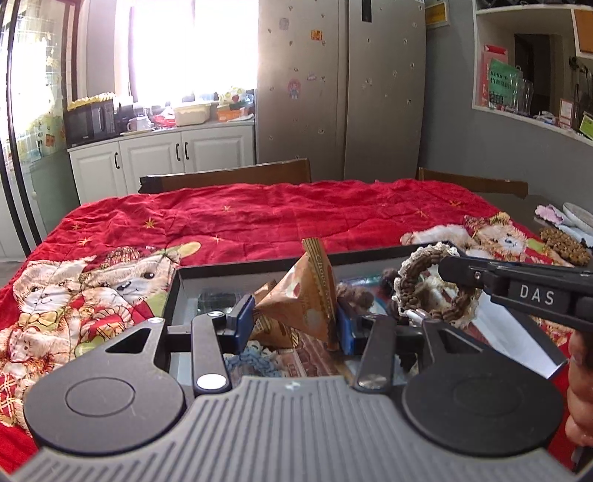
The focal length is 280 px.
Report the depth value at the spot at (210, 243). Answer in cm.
37.5 cm

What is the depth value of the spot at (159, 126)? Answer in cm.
157.4 cm

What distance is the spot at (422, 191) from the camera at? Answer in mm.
566 mm

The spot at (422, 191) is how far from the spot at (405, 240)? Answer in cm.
24.2 cm

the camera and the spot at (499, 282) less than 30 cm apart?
Yes

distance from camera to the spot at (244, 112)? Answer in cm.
162.8 cm

